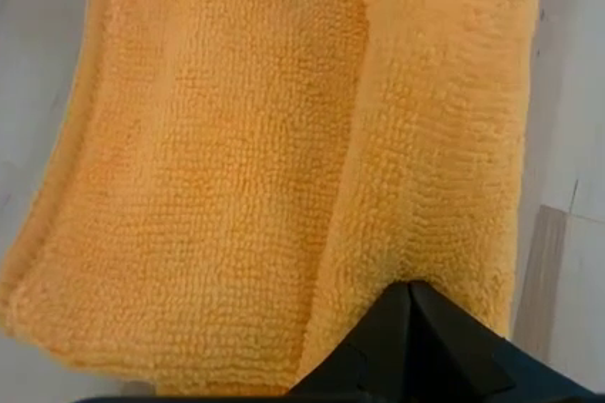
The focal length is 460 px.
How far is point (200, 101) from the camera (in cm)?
12.6
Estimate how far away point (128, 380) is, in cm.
11.5
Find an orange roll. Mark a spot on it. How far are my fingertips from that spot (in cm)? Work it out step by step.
Where the fingertips would meet: at (404, 304), depth ≈ 11.0 cm
Orange roll: at (386, 234), depth ≈ 10.9 cm
Forward = object depth − fingertip depth = 10.9 − 11.0 = -0.1 cm
Right of the fingertips ≈ -0.4 cm
Down from the fingertips ≈ -1.7 cm
Distance = √(forward² + right² + down²) = √((-0.1)² + (-0.4)² + (-1.7)²) = 1.7 cm
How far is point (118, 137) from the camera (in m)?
0.12
